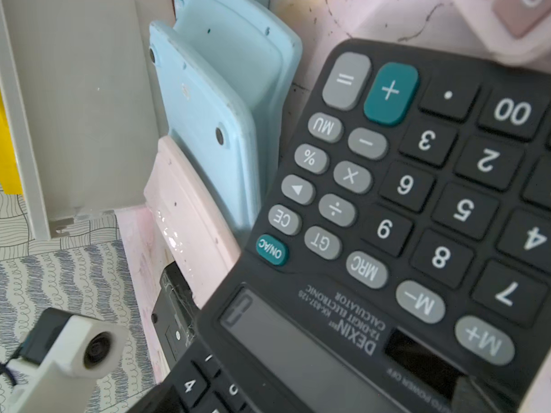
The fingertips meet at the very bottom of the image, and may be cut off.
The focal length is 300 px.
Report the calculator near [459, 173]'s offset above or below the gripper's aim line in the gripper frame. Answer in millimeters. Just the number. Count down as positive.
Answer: -55
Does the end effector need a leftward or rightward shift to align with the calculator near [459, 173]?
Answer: right
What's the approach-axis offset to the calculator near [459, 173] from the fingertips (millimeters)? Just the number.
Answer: 42
